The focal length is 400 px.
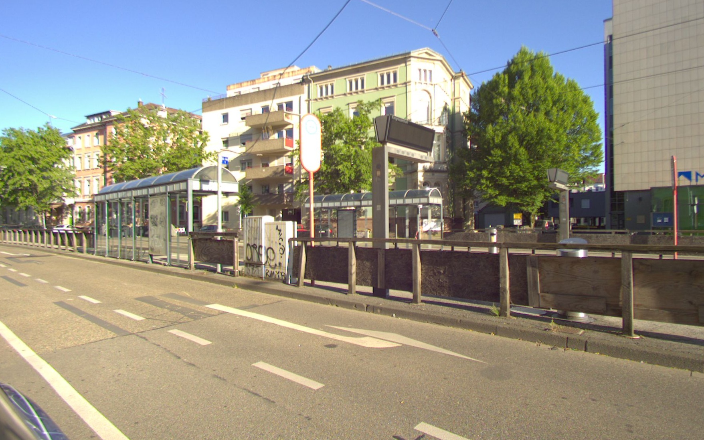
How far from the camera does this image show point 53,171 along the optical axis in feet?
181

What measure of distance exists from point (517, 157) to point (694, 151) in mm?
12925

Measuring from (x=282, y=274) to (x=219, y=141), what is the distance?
41495 millimetres

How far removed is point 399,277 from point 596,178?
1270 inches

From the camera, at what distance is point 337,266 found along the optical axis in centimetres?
773

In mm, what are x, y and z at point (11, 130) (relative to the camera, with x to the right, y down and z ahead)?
(-44637, -11347, 52378)

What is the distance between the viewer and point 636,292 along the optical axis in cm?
451

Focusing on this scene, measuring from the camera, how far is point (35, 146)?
54.6 metres

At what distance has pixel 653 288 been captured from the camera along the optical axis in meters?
4.48

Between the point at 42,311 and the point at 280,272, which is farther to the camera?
the point at 280,272

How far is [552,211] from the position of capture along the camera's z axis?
67.4 meters

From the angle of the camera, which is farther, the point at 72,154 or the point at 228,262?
the point at 72,154

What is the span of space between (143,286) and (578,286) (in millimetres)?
8967

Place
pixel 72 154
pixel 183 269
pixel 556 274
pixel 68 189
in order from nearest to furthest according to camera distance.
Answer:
1. pixel 556 274
2. pixel 183 269
3. pixel 68 189
4. pixel 72 154

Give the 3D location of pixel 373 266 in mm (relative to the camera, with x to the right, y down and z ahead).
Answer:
(381, 802, 7185)

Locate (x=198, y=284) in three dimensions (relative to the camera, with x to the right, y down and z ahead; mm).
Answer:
(-3717, 1512, 9711)

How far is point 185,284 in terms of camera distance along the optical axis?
9.75m

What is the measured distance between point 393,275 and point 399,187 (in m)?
29.6

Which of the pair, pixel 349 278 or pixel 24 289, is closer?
pixel 349 278

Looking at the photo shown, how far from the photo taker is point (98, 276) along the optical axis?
11.4m

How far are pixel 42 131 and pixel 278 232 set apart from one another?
64.0 meters

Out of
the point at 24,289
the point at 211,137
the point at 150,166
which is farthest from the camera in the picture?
the point at 211,137

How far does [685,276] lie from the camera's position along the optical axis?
14.0 ft
